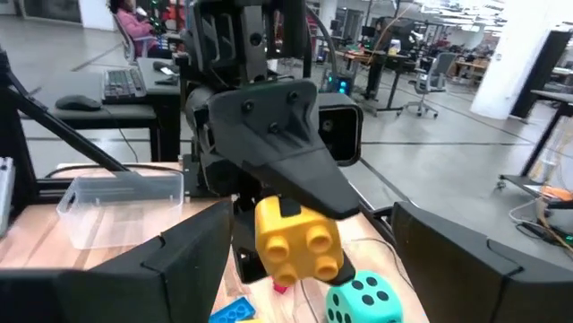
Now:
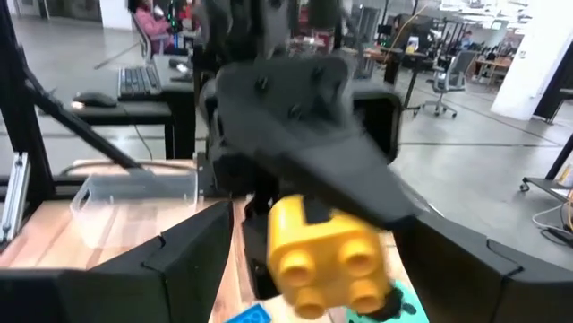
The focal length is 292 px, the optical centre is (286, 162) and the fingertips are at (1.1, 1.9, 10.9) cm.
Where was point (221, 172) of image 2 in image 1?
[211, 176]
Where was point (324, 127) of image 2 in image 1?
[296, 141]
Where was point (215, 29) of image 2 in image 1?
[205, 56]
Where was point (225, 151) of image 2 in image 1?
[215, 158]
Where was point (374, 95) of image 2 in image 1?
[339, 107]
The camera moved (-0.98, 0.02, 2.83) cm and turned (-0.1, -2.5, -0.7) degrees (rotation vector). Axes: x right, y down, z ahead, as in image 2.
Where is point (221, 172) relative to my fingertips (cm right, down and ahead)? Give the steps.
Same point in image 1: (211, 176)
Lens distortion: small
With the camera's turn undone = (211, 176) rotated by (0.1, 2.5, 0.7) degrees = (224, 175)
Disparity in x = 224 − 221 = 3 px, too small to triangulate
Estimated depth ≈ 15.2 cm
Right of the camera = (x − centre x) × depth / focal length = (221 − 286) × 15.2 / 292 = -3.4 cm
Down from the camera = (y − centre y) × depth / focal length = (172 − 162) × 15.2 / 292 = 0.5 cm
Offset = (right, down, depth) − fingertips = (-3.4, 0.5, 15.2) − (1.1, 1.9, 10.9) = (-4.5, -1.4, 4.3) cm
Between the fingers? no
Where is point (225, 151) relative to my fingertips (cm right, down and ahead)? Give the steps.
Same point in image 1: (215, 158)
Lens distortion: small
With the camera's turn undone = (215, 158) rotated by (0.1, 2.5, 0.7) degrees = (228, 157)
Disparity in y = 157 − 151 = 6 px, too small to triangulate
Estimated depth ≈ 15.0 cm
Right of the camera = (x − centre x) × depth / focal length = (225 − 286) × 15.0 / 292 = -3.1 cm
Down from the camera = (y − centre y) × depth / focal length = (151 − 162) × 15.0 / 292 = -0.6 cm
Offset = (right, down, depth) − fingertips = (-3.1, -0.6, 15.0) − (1.1, 1.9, 10.9) = (-4.2, -2.5, 4.1) cm
Between the fingers? no
